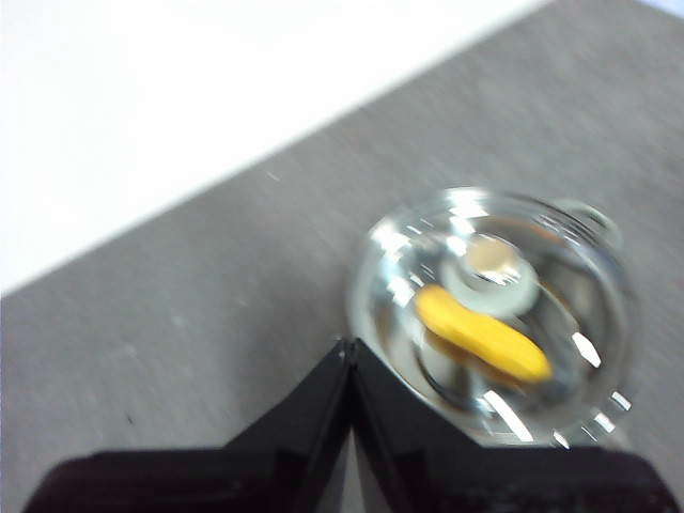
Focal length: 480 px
quick q: point 283,60 under 100 centimeters from the cam?
[A] No [B] Yes
Answer: [B]
how far away is the knob at pixel 491,273 from the camera in this shot
[A] 13 centimeters [B] 37 centimeters [C] 22 centimeters
Answer: [B]
How far is point 283,60 located from the knob at pixel 491,273?
[A] 10 centimeters [B] 23 centimeters [C] 108 centimeters [D] 50 centimeters
Answer: [D]
How far does the camera sit from point 189,185?
[A] 75 centimeters [B] 41 centimeters [C] 23 centimeters
Answer: [A]
Depth of the corn at pixel 483,335 from the viewer?
[A] 151 centimeters [B] 84 centimeters [C] 47 centimeters
Answer: [C]
Of point 538,44 and point 227,278, which lies nearer to the camera?
[A] point 227,278 [B] point 538,44
Answer: [A]
Tell me how far into the scene point 586,103 sits, measured from the camera.
[A] 75 centimeters [B] 106 centimeters [C] 150 centimeters
Answer: [A]
How far is point 227,278 away from the corn at pixel 483,335?
[A] 69 centimeters [B] 17 centimeters [C] 34 centimeters [D] 137 centimeters
Answer: [C]
